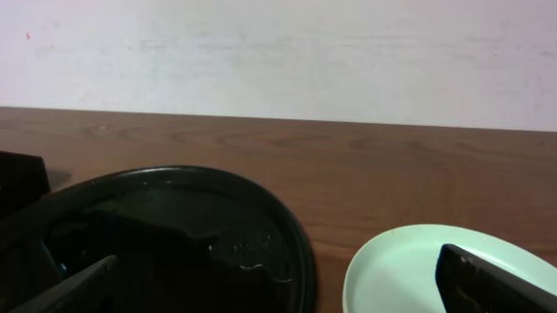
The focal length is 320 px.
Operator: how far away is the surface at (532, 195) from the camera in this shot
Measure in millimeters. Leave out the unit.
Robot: 394
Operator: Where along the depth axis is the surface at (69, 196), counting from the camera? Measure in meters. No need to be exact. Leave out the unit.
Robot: 0.40
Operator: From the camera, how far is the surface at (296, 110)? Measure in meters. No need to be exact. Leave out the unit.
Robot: 0.61
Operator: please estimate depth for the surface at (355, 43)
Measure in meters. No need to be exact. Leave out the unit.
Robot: 0.53
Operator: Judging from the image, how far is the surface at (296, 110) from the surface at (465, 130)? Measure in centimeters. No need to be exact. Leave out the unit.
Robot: 30
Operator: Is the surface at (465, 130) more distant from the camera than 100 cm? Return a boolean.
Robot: false
